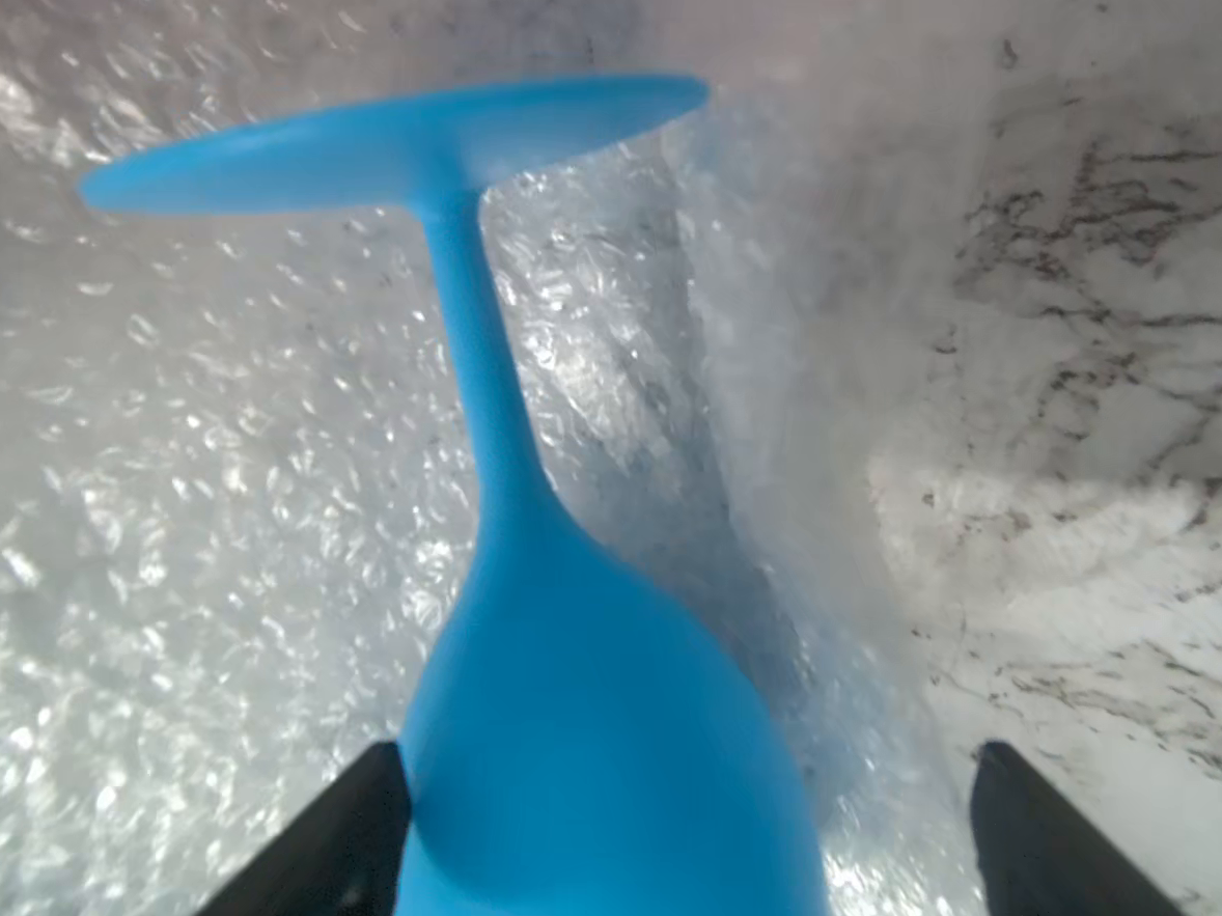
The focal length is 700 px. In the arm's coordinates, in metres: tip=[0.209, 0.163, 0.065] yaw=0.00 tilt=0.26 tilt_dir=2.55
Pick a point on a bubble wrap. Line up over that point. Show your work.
Bubble wrap: at (101, 493)
Where the gripper would land: (757, 559)
Offset right in the picture: about -0.173 m
Offset up in the picture: about -0.003 m
Picture right, in the arm's axes = (cos(yaw), sin(yaw)) = (cos(0.00), sin(0.00)) = (1.000, 0.000)
Picture up, in the arm's axes = (-sin(yaw), cos(yaw)) = (0.000, 1.000)
Move = offset right * picture right + offset up * picture up = -0.173 * (1.000, 0.000) + (-0.003) * (0.000, 1.000) = (-0.173, -0.003) m
Goal = tip + move = (0.209, 0.163) + (-0.173, -0.003) = (0.036, 0.160) m
Length of the move = sqrt((-0.173)^2 + (-0.003)^2) = 0.173 m
Lined up already (within 0.02 m)? 0.173 >= 0.02, so no
